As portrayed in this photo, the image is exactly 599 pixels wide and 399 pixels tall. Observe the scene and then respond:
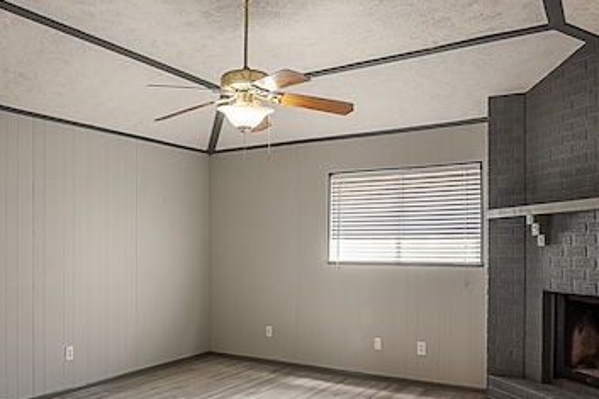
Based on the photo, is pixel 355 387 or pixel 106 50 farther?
pixel 355 387

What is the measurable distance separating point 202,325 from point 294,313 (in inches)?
49.7

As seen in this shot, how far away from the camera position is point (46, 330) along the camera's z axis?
489 centimetres

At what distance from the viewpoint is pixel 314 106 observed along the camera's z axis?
10.9 ft

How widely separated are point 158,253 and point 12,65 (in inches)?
105

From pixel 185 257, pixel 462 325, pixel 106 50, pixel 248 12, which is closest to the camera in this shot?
pixel 248 12

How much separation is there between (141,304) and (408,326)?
9.25ft

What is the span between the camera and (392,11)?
3.75 meters

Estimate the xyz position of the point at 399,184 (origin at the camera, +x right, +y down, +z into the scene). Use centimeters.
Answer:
(102, -14, 592)

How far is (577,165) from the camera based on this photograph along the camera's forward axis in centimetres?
449

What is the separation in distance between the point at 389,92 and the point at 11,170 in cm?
336

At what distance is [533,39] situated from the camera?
426cm

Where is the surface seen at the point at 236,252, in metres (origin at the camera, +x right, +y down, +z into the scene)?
(-0.77, 0.65, 6.80)

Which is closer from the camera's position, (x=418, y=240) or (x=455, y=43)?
(x=455, y=43)

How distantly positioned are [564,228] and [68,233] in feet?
14.0

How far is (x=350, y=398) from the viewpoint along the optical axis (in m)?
5.11

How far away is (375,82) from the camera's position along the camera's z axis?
16.5 ft

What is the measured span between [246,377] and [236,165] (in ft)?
8.34

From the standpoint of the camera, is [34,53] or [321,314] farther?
[321,314]

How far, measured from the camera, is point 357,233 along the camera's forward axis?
239 inches

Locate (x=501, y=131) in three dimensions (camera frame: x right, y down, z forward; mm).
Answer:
(1756, -577, 5152)

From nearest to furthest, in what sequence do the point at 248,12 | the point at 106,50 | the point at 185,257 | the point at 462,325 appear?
the point at 248,12 < the point at 106,50 < the point at 462,325 < the point at 185,257

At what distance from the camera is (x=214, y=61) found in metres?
4.51
